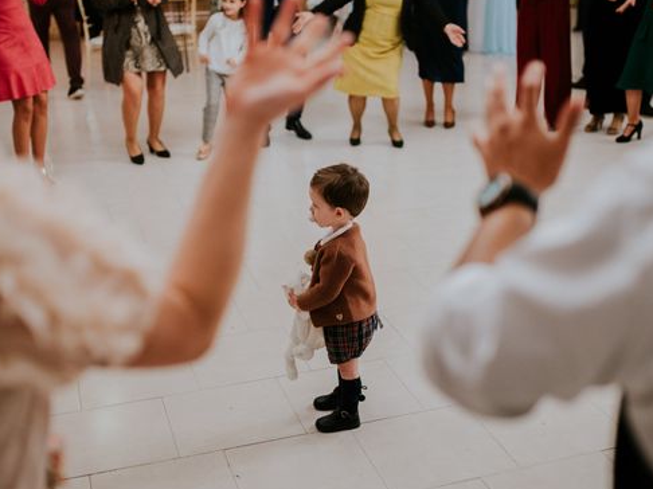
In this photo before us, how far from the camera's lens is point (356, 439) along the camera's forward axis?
294 cm

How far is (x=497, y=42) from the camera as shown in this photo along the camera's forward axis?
32.6 ft

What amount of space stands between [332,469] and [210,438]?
456 millimetres

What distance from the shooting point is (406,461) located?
2818mm

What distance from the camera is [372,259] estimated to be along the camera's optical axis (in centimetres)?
443

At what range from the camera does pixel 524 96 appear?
1.11m

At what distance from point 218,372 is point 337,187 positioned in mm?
1025

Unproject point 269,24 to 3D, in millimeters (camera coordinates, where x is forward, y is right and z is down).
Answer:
(7849, -504, -1942)

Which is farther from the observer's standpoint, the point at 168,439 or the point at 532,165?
the point at 168,439

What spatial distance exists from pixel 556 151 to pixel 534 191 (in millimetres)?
61

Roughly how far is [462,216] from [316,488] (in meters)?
2.69

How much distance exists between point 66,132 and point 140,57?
4.58ft

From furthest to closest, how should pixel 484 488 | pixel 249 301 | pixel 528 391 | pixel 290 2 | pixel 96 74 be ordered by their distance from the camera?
pixel 96 74 > pixel 249 301 > pixel 484 488 > pixel 290 2 > pixel 528 391

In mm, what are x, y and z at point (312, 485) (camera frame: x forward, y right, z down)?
(2712, -44, 745)

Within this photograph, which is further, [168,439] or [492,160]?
[168,439]

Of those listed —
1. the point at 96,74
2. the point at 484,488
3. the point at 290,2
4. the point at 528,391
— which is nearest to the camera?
the point at 528,391

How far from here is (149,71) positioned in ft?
19.6

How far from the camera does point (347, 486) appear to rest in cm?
270

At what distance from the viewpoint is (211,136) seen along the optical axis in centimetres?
640

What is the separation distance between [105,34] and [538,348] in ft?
17.9

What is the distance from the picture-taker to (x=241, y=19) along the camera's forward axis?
19.7 ft

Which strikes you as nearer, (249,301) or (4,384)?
(4,384)

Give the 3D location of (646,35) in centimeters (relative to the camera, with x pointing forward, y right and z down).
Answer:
(633, 231, -150)
